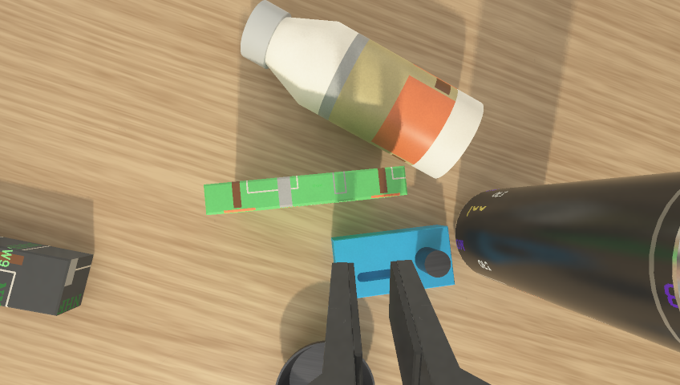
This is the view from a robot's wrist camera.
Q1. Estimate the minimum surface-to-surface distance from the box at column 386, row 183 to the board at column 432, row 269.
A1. 19mm.

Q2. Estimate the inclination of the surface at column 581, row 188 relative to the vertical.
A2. 0°.

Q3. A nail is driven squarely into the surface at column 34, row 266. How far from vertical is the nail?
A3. 0°.

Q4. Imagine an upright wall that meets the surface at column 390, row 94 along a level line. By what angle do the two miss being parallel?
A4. 80°.

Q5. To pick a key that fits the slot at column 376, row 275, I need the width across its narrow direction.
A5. 5mm.

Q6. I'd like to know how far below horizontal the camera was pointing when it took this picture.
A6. 84°.

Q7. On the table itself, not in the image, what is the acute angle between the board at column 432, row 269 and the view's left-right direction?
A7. 6°.

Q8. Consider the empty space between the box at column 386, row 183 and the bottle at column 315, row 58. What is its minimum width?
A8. 12mm.

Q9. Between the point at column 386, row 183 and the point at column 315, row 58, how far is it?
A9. 68mm.

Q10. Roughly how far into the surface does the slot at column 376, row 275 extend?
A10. 6mm.

